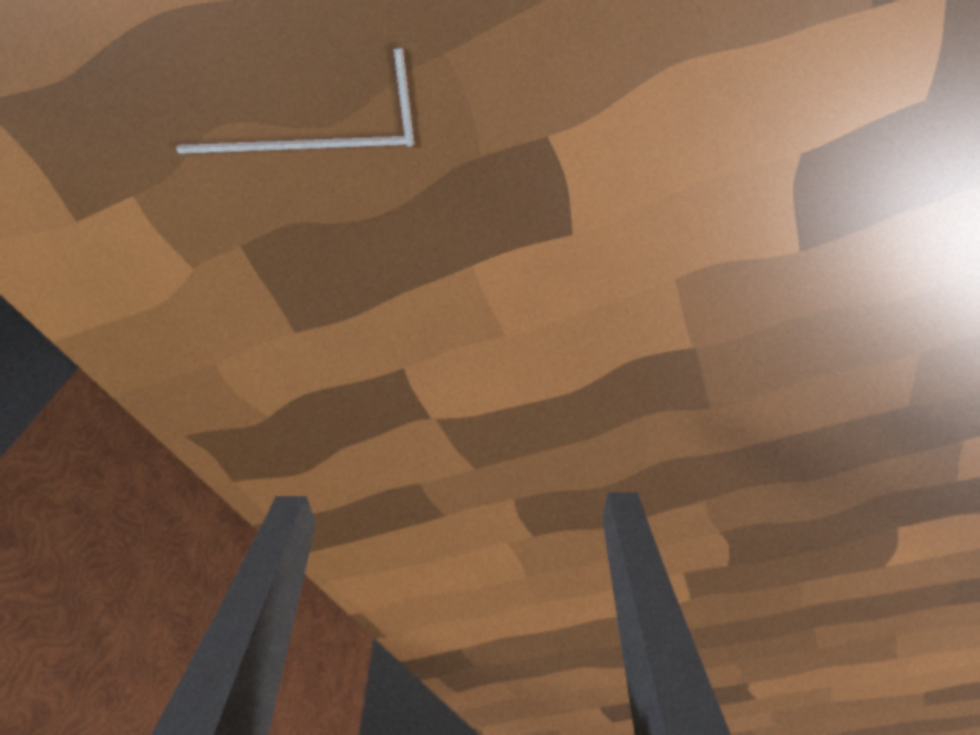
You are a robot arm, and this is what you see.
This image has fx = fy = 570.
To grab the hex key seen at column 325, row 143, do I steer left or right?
left
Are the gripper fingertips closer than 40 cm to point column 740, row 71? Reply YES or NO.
YES
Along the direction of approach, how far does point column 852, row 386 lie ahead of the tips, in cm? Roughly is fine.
12 cm
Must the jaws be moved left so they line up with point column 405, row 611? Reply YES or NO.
YES
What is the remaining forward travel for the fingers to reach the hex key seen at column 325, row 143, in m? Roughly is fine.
0.12 m
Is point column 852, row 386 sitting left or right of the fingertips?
right
